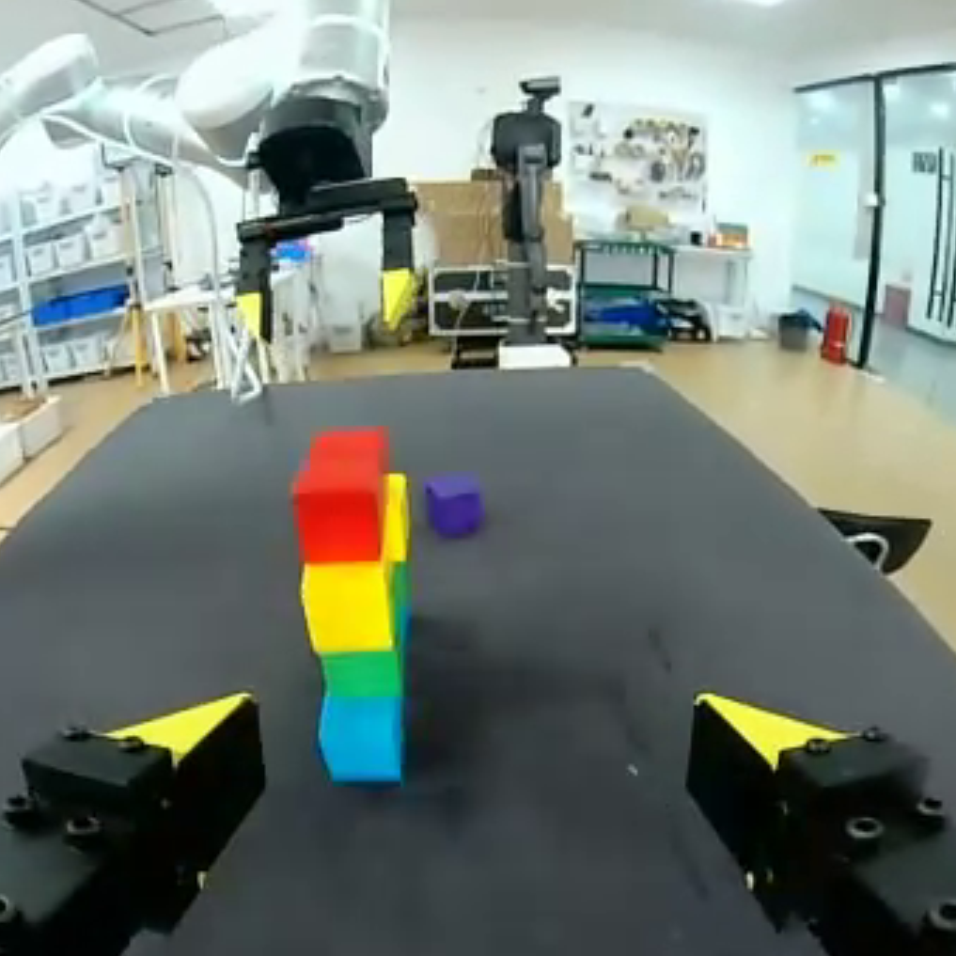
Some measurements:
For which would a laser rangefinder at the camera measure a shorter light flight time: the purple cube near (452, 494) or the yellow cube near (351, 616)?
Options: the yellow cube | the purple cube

the yellow cube

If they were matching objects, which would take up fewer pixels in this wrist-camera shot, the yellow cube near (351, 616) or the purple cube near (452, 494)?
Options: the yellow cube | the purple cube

the purple cube

